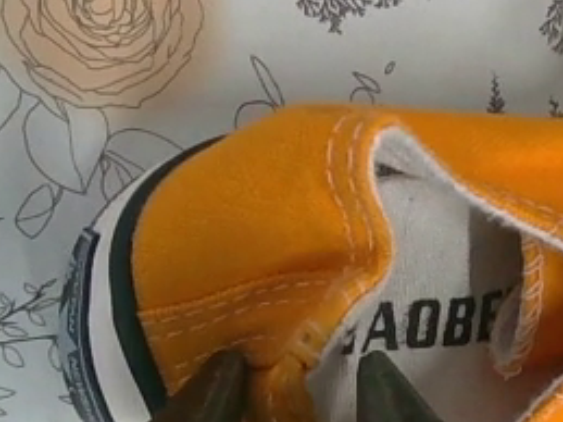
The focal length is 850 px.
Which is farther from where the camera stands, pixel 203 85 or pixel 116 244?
pixel 203 85

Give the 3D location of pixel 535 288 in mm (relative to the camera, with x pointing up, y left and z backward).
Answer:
(-13, -44, -144)

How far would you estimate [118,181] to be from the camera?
0.164 meters

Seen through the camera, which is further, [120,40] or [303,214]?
[120,40]

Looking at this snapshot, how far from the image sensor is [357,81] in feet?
0.595

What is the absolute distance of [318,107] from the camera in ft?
0.434

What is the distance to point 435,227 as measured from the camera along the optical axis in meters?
0.144

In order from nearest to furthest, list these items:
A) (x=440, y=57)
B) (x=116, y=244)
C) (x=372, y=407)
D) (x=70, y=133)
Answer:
(x=372, y=407) → (x=116, y=244) → (x=70, y=133) → (x=440, y=57)

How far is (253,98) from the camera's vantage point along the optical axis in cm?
17.3

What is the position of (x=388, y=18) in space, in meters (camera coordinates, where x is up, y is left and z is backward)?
(0.041, -0.023, -0.183)

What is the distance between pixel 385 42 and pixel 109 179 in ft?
0.216

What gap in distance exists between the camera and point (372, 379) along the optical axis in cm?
12.4

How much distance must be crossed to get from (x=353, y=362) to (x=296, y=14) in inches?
2.95

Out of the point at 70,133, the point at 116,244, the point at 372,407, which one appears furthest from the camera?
the point at 70,133

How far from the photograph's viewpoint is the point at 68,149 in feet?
0.523

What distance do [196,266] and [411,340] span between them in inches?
1.61

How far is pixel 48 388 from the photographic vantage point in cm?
16.3

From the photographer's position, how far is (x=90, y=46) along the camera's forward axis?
15.9 centimetres

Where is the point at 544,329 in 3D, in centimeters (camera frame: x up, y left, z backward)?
(-2.1, -4.7, -14.7)

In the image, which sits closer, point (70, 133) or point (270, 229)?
point (270, 229)

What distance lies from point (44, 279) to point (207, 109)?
0.045 metres

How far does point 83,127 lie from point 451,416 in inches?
3.37

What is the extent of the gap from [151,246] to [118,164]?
0.035 metres
